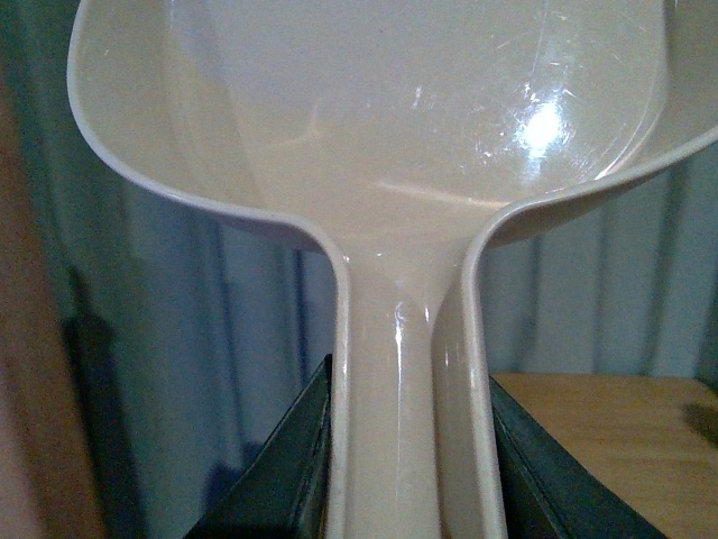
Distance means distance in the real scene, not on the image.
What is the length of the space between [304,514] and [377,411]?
0.03 meters

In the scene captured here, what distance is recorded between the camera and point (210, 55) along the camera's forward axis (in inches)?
7.49

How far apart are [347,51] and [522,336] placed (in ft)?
2.09

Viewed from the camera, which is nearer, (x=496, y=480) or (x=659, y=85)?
(x=496, y=480)

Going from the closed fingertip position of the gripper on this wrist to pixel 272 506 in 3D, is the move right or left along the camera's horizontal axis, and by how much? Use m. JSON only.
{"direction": "left", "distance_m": 0.021}

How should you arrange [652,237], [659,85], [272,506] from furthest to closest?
[652,237]
[659,85]
[272,506]

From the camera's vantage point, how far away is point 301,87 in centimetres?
18.5

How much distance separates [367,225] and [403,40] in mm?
82

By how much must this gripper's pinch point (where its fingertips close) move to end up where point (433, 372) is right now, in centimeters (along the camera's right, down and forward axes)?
(0.6, -0.1, -0.9)

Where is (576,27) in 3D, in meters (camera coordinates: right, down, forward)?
(0.085, -0.097, 0.174)

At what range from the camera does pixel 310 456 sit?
0.234 feet

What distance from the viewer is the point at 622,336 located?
70.4cm

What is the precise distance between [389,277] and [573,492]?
5.5cm

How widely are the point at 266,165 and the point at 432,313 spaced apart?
109 mm

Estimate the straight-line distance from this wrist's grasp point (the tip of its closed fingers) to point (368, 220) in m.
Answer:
0.07

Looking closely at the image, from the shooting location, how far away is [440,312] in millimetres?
94

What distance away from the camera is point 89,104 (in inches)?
5.50

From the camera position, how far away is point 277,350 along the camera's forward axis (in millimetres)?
707

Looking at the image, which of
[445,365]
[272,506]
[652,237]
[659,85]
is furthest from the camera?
[652,237]

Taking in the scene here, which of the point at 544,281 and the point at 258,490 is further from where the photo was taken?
the point at 544,281

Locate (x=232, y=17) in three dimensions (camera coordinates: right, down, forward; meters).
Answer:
(-0.054, -0.111, 0.190)

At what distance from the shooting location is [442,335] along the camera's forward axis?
0.09 m

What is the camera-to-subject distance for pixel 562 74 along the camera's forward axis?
0.17 meters

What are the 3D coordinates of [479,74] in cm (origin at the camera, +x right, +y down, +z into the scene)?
(4.7, -7.9, 17.4)

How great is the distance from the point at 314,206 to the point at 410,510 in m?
0.11

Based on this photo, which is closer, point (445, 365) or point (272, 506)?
point (272, 506)

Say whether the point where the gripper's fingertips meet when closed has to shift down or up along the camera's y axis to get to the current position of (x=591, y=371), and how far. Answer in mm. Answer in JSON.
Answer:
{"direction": "down", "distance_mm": 134}
